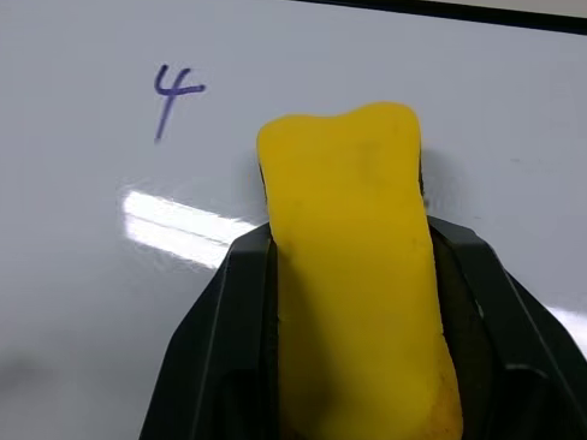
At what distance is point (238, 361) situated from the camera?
6.4cm

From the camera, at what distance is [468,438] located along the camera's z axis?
0.073m

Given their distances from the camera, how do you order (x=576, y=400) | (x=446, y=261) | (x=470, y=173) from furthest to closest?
(x=470, y=173), (x=446, y=261), (x=576, y=400)

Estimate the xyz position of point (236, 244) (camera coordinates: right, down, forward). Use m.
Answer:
(-0.011, 0.005, 0.091)

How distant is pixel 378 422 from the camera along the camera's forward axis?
7.7cm

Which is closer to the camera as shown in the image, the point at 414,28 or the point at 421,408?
the point at 421,408

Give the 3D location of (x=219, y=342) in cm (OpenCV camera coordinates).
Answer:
(-1.0, 1.7, 6.7)

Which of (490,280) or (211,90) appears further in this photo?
(211,90)

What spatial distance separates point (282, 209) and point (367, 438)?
0.044 m

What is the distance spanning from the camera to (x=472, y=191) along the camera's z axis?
114 mm

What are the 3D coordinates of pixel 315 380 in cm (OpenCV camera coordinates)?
(0.4, 2.7, 8.2)

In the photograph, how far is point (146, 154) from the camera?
0.137 m

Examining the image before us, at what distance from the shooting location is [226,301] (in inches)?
2.88

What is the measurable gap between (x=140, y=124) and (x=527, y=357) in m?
0.119

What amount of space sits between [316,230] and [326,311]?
0.053 feet

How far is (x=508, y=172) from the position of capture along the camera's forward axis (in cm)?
11.4

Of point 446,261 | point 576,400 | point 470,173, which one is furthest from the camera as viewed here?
point 470,173

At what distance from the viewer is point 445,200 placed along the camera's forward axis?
11.5cm

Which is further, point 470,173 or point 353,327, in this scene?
point 470,173

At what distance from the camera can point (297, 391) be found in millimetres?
81

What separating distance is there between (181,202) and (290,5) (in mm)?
70

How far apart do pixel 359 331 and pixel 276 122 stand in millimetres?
50
